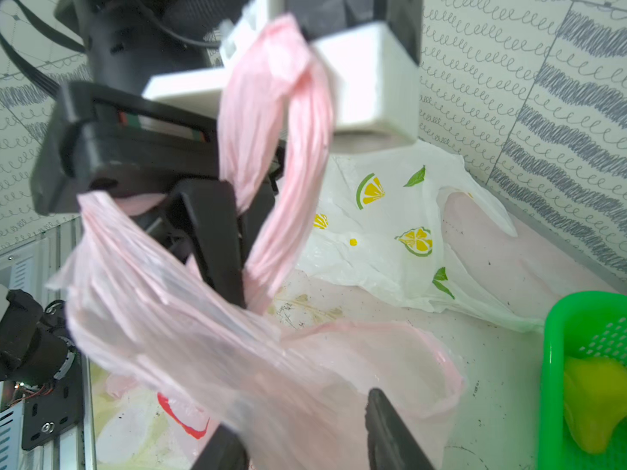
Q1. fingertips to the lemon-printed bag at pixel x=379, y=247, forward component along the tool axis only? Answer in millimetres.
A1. Around 303 mm forward.

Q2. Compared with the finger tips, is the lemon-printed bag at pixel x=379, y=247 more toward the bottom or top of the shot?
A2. The lemon-printed bag at pixel x=379, y=247 is nearer the top of the shot than the finger tips.

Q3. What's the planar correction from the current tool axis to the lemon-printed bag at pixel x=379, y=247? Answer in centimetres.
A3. To line the gripper up with the lemon-printed bag at pixel x=379, y=247 in its own frame, it should move 10.2 cm to the right and 10.1 cm down.

